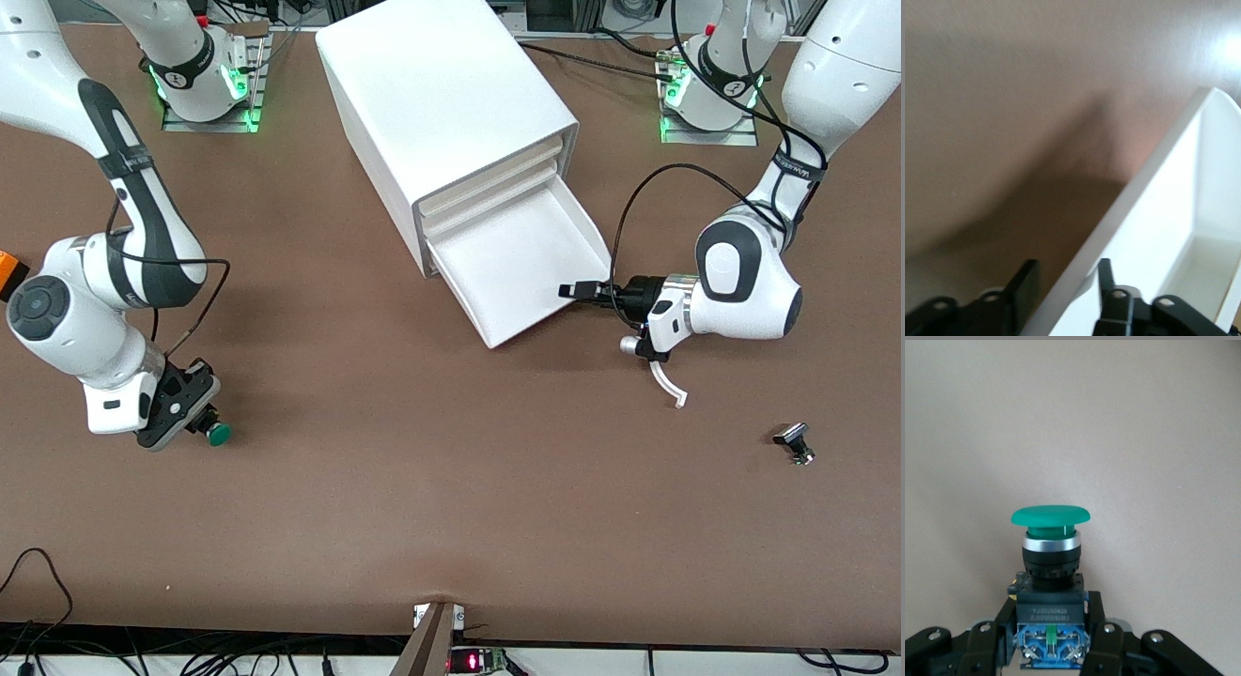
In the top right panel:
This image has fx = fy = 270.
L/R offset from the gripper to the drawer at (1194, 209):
14 cm right
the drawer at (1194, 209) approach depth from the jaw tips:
17 cm
